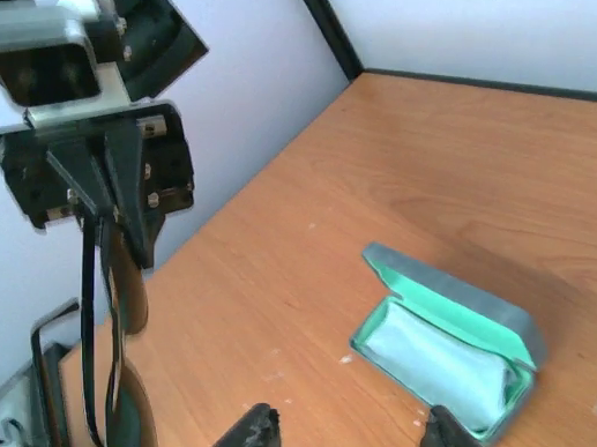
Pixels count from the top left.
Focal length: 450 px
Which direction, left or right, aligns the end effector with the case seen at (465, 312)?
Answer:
right
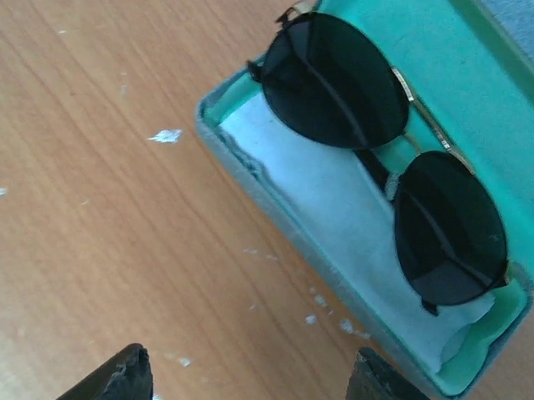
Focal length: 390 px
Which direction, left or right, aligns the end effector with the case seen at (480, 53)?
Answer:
right
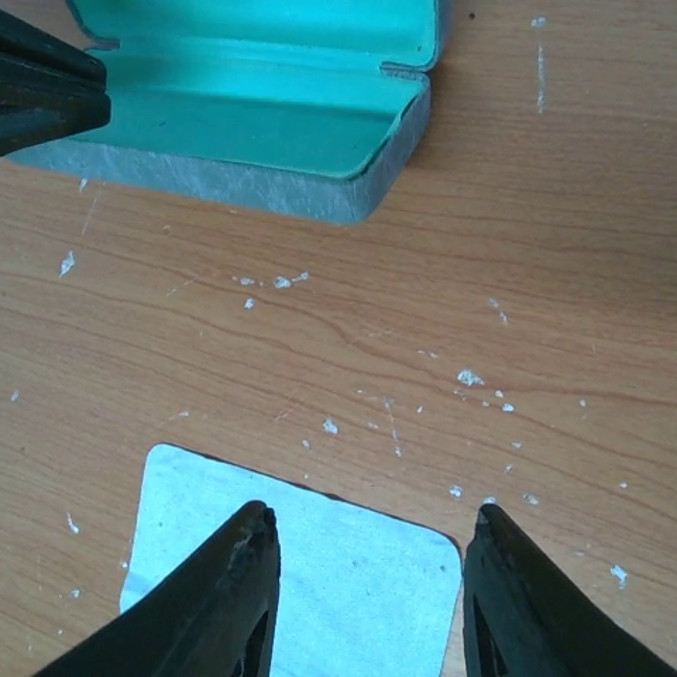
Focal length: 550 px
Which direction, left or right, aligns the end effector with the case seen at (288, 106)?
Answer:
left
